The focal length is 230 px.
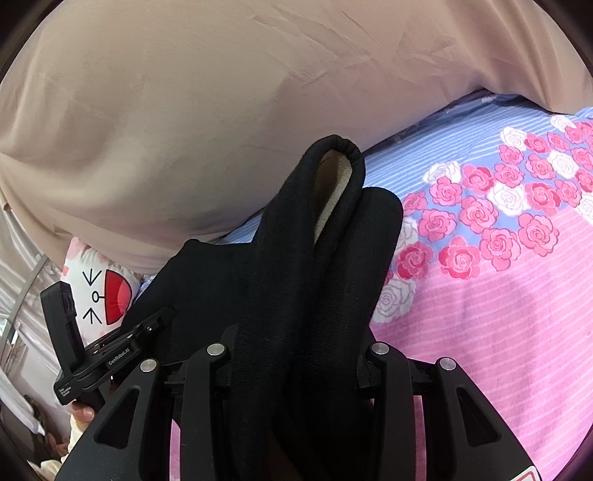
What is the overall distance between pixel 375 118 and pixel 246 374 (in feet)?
0.77

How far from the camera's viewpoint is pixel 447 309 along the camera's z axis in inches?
4.47

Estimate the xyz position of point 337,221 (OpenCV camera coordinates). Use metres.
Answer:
(0.016, -0.011, 0.099)

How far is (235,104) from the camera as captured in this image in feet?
0.56

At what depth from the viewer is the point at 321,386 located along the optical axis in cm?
7.1

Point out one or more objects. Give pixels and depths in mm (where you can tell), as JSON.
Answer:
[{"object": "pants", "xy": [333, 259], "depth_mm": 95}, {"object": "bed", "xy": [500, 296]}, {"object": "white cartoon pillow", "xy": [100, 292]}]

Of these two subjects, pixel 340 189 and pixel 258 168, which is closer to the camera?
pixel 340 189

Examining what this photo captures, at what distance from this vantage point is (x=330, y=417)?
0.07 meters

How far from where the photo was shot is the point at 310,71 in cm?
14.7

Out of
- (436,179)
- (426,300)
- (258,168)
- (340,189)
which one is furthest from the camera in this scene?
(258,168)

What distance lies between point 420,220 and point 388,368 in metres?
0.13

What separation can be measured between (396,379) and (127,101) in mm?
302

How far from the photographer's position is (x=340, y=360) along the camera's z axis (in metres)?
0.07

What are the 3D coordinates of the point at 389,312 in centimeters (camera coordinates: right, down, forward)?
(5.9, 4.3, 14.0)

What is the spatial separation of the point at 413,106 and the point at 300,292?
22.5 centimetres

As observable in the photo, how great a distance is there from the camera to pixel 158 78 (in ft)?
0.45

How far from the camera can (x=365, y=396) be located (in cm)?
6.9

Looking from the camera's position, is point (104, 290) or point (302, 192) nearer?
point (302, 192)
